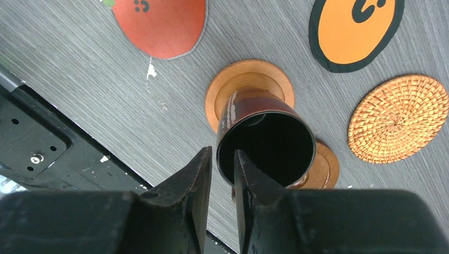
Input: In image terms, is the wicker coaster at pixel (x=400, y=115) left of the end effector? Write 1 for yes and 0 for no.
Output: 0
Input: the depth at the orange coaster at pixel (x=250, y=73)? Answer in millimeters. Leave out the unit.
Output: 214
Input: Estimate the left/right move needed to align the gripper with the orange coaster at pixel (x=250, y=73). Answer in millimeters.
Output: right by 25
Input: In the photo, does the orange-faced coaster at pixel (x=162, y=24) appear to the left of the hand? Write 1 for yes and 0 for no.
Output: 1
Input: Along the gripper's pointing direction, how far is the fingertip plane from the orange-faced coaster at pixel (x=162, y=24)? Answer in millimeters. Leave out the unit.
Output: 108
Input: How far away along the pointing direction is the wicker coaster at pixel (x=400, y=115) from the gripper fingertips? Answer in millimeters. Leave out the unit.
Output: 85
